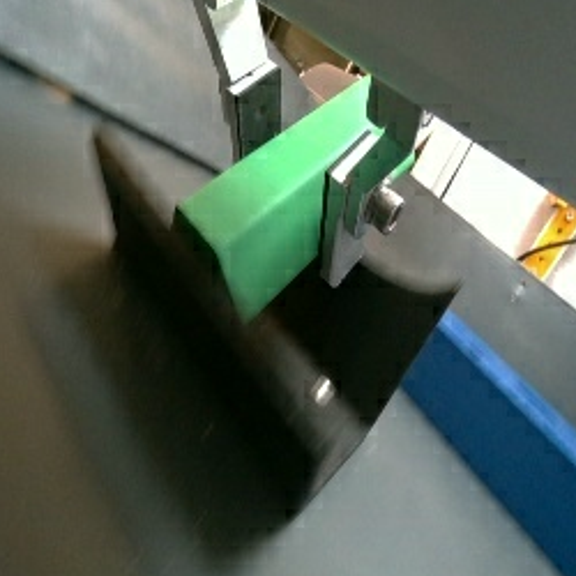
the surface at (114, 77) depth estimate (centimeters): 29.2
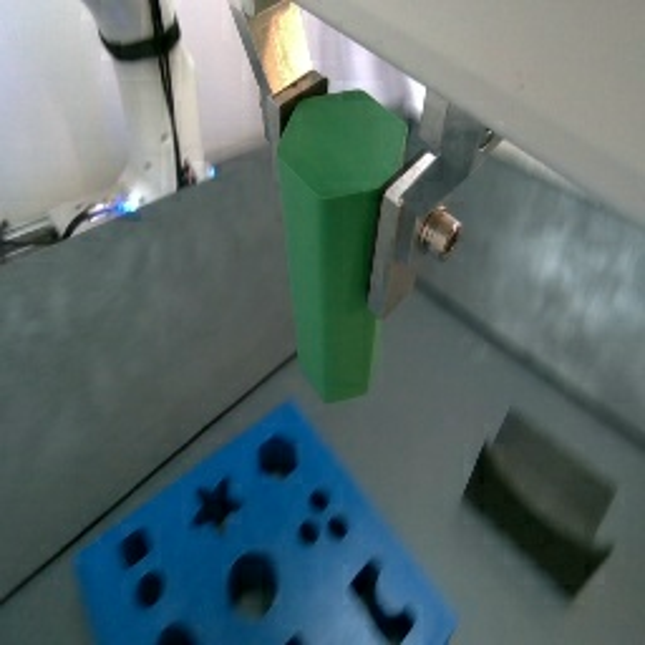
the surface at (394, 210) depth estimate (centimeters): 10.9
